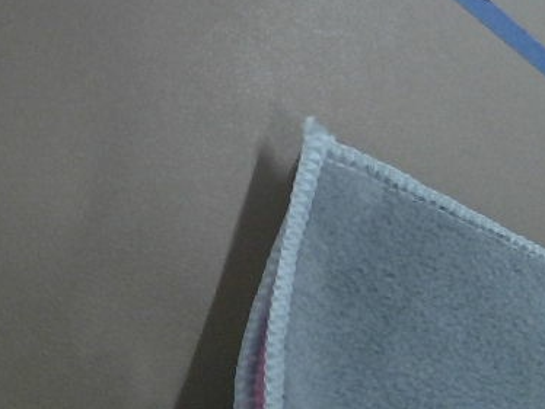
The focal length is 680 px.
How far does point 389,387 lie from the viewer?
0.608 feet

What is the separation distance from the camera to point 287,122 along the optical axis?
0.191m

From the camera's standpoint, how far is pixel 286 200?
7.39 inches

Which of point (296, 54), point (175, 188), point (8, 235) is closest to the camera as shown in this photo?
point (8, 235)

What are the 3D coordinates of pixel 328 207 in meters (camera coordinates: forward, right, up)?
(0.184, 0.015, -0.001)

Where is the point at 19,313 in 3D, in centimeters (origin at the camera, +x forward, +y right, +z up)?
(14.9, -5.6, -2.4)

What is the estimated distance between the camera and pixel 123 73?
0.546 feet

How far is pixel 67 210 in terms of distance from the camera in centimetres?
15.6

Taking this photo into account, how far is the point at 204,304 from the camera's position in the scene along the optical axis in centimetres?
17.2

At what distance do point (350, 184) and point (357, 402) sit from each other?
58 mm

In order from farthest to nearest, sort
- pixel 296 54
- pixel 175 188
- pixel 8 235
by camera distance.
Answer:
pixel 296 54
pixel 175 188
pixel 8 235

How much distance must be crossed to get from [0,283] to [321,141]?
9.2 cm

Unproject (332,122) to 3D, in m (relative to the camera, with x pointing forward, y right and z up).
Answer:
(0.198, 0.018, 0.024)

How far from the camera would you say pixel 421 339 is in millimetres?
194

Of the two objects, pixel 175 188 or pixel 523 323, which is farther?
pixel 523 323

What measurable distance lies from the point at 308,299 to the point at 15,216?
7.5 centimetres

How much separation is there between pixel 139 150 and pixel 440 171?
0.101 meters

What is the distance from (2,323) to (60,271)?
0.66 inches

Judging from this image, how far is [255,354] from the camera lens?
0.564ft

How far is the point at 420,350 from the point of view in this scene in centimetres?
19.3

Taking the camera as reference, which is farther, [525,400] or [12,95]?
[525,400]

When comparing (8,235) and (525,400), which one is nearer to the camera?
(8,235)

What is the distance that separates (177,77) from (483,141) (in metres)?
0.111
